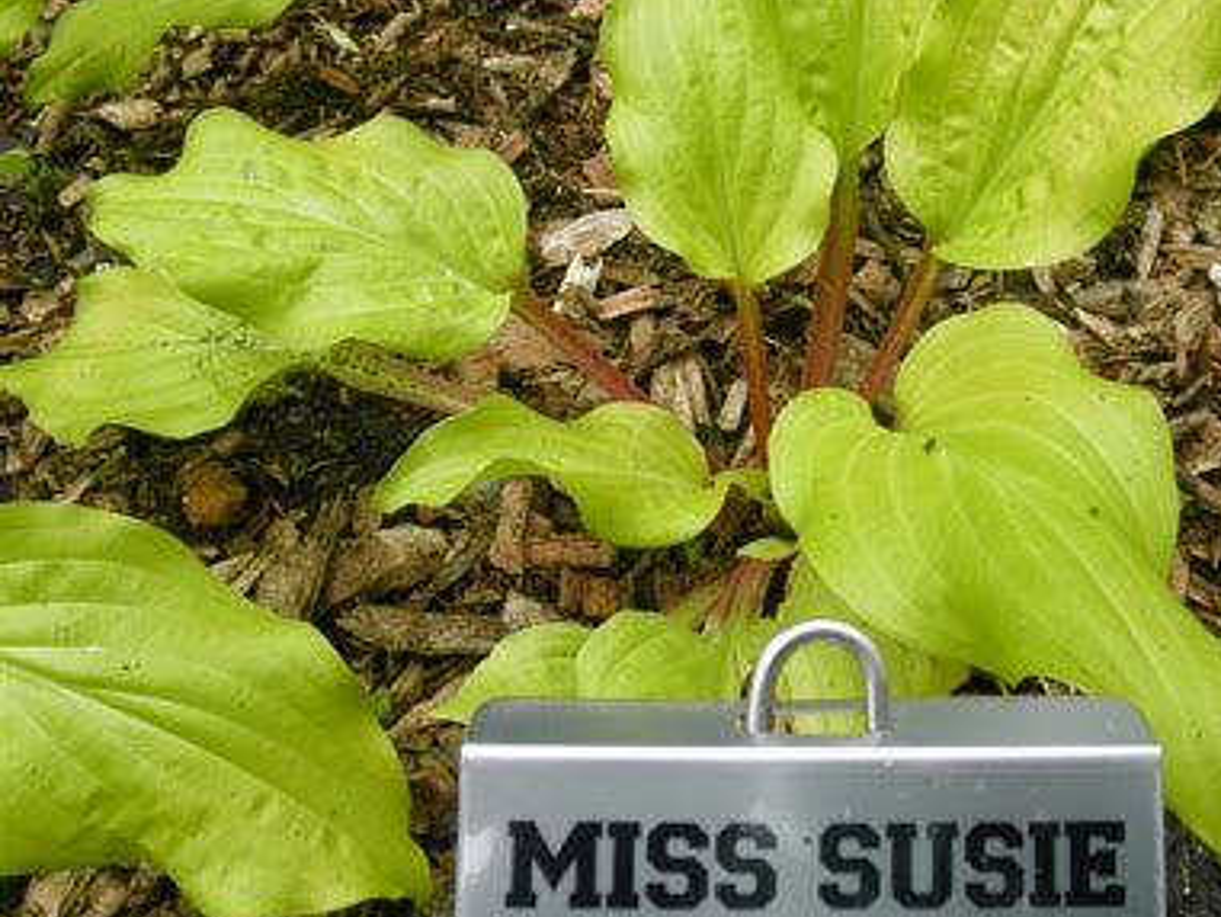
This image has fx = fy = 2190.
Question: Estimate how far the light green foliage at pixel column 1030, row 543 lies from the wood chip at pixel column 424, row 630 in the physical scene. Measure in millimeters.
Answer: 127 mm.

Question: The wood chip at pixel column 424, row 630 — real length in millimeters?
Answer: 29 mm.

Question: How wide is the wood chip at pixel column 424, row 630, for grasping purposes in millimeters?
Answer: 7 mm.

